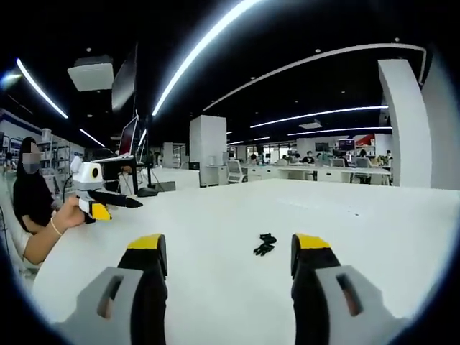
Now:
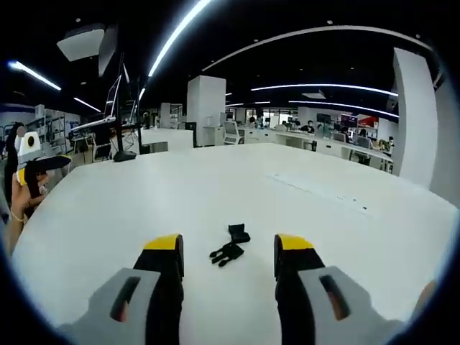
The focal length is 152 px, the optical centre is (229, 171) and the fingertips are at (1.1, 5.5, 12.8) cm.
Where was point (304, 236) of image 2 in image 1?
[320, 237]
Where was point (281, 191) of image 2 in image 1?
[289, 211]
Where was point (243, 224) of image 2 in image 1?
[269, 233]
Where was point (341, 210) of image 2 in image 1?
[345, 218]
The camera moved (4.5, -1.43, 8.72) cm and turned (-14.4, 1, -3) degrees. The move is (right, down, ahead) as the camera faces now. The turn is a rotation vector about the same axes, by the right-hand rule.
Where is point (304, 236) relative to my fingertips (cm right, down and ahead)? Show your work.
In image 1: (320, 237)
Lens distortion: too large to triangulate
Depth by eye ≈ 15.7 cm
Right of the camera ≈ 9.2 cm
Down from the camera ≈ 7.9 cm
From the fingertips = (right, down, depth) − fingertips = (9.2, 7.9, 15.7) − (1.1, 5.5, 12.8) = (8.1, 2.4, 2.9) cm
If I closed now, would that point be between the fingertips? no
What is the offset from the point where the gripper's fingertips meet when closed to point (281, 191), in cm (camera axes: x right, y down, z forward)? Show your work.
In image 1: (289, 211)
Lens distortion: too large to triangulate
Depth by eye ≈ 28.1 cm
Right of the camera ≈ 10.1 cm
Down from the camera ≈ 3.9 cm
From the fingertips = (right, down, depth) − fingertips = (10.1, 3.9, 28.1) − (1.1, 5.5, 12.8) = (9.0, -1.6, 15.3) cm
If I closed now, would that point be between the fingertips? no
